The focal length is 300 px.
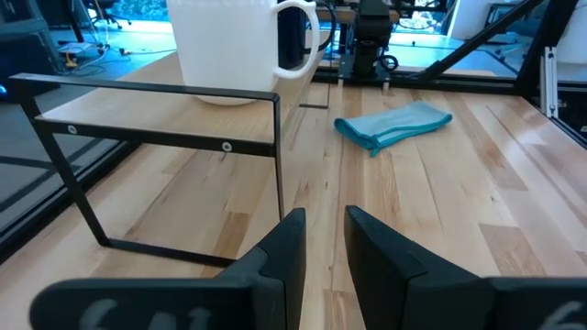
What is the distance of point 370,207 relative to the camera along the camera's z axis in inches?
14.63

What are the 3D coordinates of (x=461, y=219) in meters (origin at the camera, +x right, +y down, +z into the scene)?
(0.199, 0.062, 0.356)

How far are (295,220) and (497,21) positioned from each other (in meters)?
0.753

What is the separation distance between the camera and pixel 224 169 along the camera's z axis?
0.438 meters

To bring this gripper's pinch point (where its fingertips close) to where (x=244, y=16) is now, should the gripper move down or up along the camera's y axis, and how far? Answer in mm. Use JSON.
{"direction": "up", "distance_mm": 128}

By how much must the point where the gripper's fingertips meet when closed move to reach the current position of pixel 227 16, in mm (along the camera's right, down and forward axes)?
(-59, -125, 97)

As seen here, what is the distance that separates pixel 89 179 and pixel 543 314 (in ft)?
1.544

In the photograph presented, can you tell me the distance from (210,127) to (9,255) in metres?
0.270

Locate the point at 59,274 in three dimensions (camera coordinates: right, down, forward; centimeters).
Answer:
(-23.1, 10.4, 28.6)

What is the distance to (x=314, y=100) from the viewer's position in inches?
25.61

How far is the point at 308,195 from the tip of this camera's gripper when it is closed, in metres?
0.282

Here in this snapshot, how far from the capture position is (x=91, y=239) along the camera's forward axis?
32.3 cm

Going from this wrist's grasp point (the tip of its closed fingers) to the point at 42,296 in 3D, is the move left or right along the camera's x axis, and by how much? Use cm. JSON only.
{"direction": "left", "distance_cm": 4.1}

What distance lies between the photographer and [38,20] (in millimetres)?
2916

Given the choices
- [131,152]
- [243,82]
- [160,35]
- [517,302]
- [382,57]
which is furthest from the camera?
[160,35]

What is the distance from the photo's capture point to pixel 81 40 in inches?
154.02

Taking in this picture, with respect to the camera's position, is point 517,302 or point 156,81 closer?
point 517,302

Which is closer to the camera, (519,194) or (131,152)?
(519,194)

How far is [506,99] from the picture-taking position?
2.216 ft

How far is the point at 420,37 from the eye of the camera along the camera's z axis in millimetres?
4632

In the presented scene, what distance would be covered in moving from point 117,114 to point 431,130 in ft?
1.624

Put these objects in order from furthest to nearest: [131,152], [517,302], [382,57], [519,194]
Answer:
1. [382,57]
2. [131,152]
3. [519,194]
4. [517,302]

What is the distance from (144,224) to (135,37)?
5088 mm

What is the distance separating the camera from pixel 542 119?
1.937 feet

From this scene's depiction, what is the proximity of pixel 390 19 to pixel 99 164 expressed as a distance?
610mm

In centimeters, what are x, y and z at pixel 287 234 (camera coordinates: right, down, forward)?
(-0.2, 1.8, 8.1)

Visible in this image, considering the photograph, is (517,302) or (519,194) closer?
(517,302)
